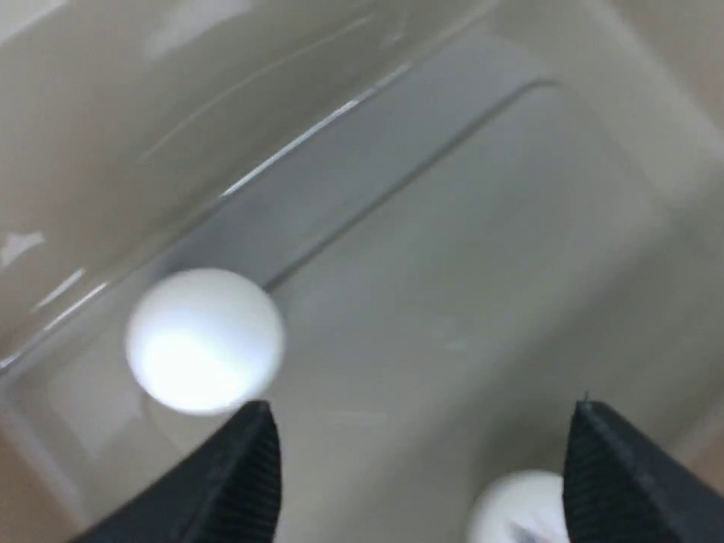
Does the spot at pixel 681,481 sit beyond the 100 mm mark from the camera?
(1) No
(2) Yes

1

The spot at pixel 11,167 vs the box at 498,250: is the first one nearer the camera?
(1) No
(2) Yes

2

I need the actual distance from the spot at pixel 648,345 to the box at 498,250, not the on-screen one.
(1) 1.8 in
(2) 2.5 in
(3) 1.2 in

2

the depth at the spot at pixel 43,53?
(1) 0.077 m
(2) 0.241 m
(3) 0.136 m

3

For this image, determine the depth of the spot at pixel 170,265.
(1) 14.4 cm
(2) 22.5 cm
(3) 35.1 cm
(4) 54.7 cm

2

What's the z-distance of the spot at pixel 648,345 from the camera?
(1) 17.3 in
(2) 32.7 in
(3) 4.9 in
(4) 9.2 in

4

